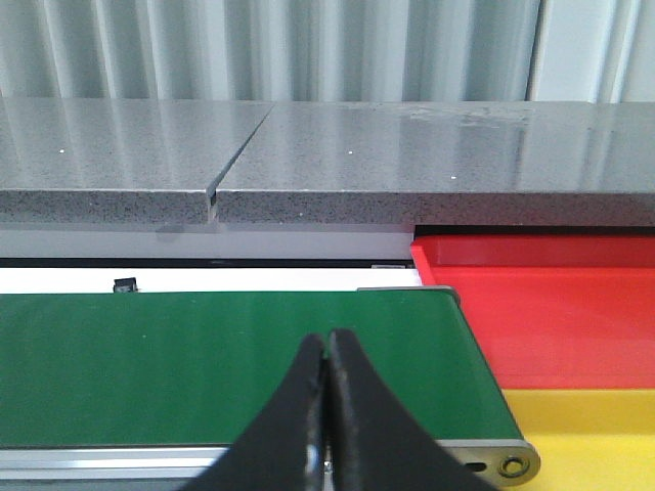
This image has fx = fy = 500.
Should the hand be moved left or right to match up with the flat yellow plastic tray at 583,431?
right

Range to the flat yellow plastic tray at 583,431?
34.1 centimetres

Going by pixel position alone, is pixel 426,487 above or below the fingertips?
below

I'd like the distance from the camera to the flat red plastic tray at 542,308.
48.9 centimetres

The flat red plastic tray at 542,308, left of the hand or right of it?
right

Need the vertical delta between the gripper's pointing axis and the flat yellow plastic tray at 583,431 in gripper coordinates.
down: 17.3 centimetres

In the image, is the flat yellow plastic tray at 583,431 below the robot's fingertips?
yes

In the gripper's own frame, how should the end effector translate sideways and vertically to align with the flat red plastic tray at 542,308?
right: 20.5 centimetres, down: 16.8 centimetres

